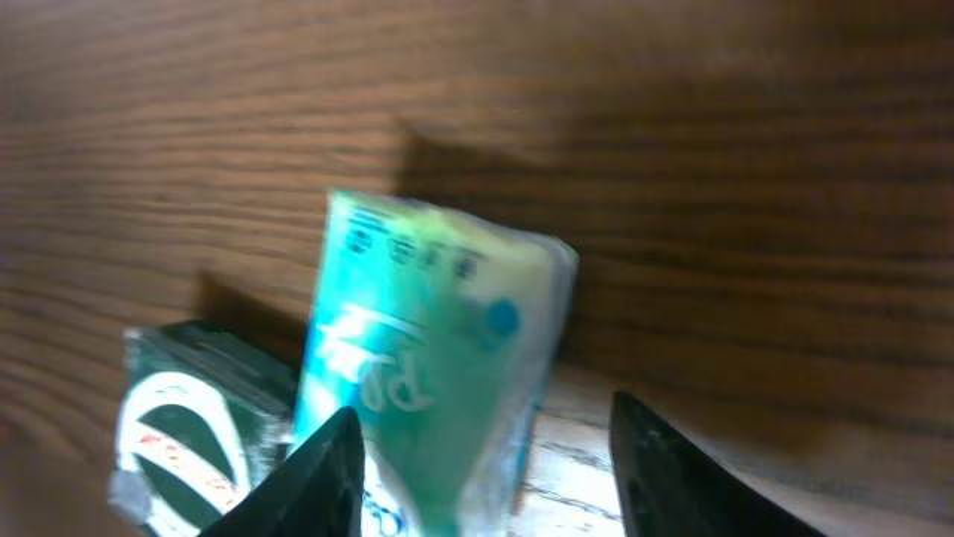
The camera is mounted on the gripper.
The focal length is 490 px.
The packet seen at [444, 285] sits 3 centimetres from the gripper's fingertips.
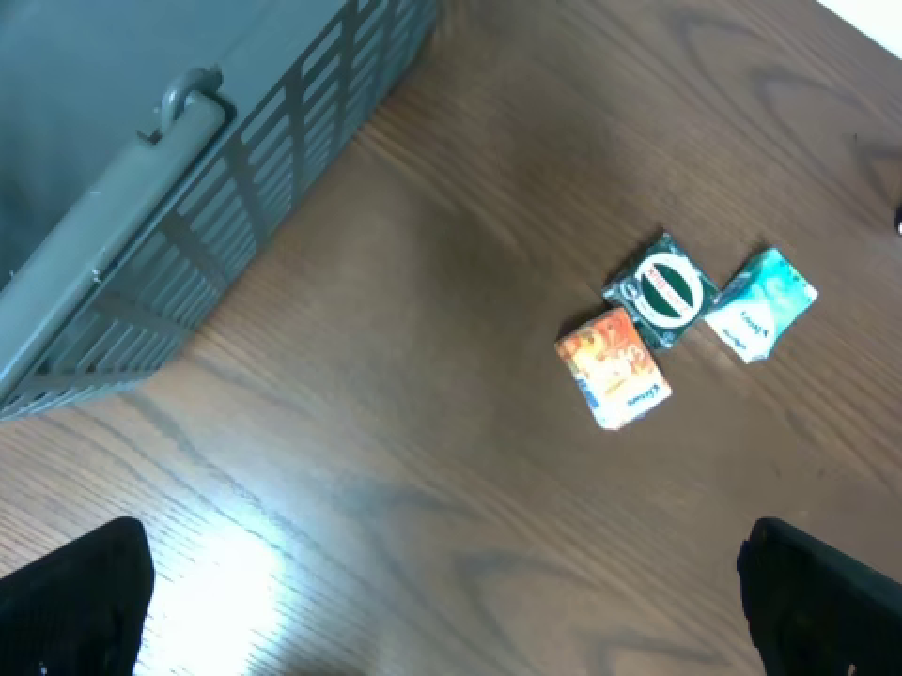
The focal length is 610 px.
The packet seen at [664, 290] sits 40 centimetres from the gripper's fingertips.
